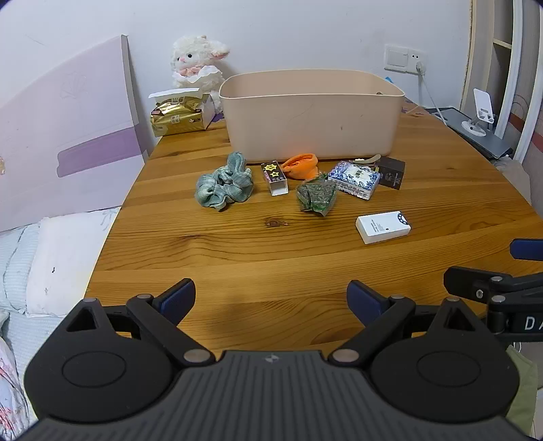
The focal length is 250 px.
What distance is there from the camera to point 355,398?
43 mm

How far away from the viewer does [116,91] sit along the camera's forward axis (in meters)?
0.55

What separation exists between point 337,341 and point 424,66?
0.88 metres

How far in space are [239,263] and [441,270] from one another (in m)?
0.22

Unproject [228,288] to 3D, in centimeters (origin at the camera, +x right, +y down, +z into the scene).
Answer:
(-4.2, 6.6, 24.2)

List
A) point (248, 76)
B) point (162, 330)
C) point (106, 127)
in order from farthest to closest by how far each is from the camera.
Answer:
point (106, 127) > point (248, 76) > point (162, 330)

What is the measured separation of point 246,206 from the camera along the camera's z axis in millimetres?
330

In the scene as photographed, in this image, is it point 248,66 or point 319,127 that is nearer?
point 319,127

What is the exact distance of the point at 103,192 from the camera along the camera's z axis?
72.3 cm

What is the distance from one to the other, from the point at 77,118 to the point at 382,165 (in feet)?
2.73

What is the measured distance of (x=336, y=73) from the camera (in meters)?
0.45

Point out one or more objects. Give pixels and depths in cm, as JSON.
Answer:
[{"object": "plush lamb", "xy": [199, 62], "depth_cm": 52.3}, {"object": "blue-and-white patterned box", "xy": [356, 179], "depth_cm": 31.9}, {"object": "white card box", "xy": [382, 227], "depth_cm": 26.5}, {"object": "wooden table", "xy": [272, 251], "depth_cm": 27.3}, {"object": "gold tissue pack", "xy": [180, 116], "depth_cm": 50.6}, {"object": "green cloth", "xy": [222, 186], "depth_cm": 32.8}]

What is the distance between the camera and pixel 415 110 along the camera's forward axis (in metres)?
0.59

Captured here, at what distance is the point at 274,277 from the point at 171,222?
0.530ft

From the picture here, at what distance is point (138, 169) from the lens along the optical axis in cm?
69.4

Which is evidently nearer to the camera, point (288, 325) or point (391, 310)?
point (391, 310)

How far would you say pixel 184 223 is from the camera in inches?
12.43

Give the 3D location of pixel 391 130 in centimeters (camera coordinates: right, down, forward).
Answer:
(18.8, -14.3, 35.0)
